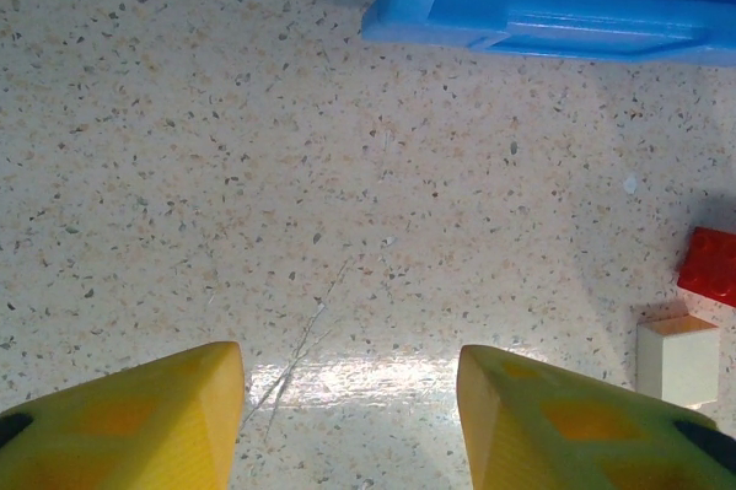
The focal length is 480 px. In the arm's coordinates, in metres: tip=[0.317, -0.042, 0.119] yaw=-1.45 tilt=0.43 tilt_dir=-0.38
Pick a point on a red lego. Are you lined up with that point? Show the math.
Red lego: at (707, 274)
Spot straight below the gripper: (294, 252)
Gap right in the picture ≈ 0.191 m
Gap up in the picture ≈ -0.016 m
Picture right, in the arm's axes = (cos(yaw), sin(yaw)) = (cos(-1.45), sin(-1.45)) = (0.121, -0.993)
Picture up, in the arm's axes = (-sin(yaw), cos(yaw)) = (0.993, 0.121)
Move = gap right · picture right + gap up · picture up = 0.191 · (0.121, -0.993) + (-0.016) · (0.993, 0.121) = (0.007, -0.192) m
New position = tip + move = (0.317, -0.042) + (0.007, -0.192) = (0.324, -0.234) m
Length of the move = √(0.007² + (-0.192)²) = 0.192 m
Lined up (within 0.02 m)? 0.192 ≥ 0.02, so no
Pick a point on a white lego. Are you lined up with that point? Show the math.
White lego: at (677, 348)
Spot straight below the gripper: (294, 252)
Gap right in the picture ≈ 0.177 m
Gap up in the picture ≈ -0.051 m
Picture right, in the arm's axes = (cos(yaw), sin(yaw)) = (cos(-1.45), sin(-1.45)) = (0.121, -0.993)
Picture up, in the arm's axes = (-sin(yaw), cos(yaw)) = (0.993, 0.121)
Move = gap right · picture right + gap up · picture up = 0.177 · (0.121, -0.993) + (-0.051) · (0.993, 0.121) = (-0.029, -0.182) m
New position = tip + move = (0.317, -0.042) + (-0.029, -0.182) = (0.288, -0.224) m
Length of the move = √((-0.029)² + (-0.182)²) = 0.184 m
Lined up (within 0.02 m)? 0.184 ≥ 0.02, so no
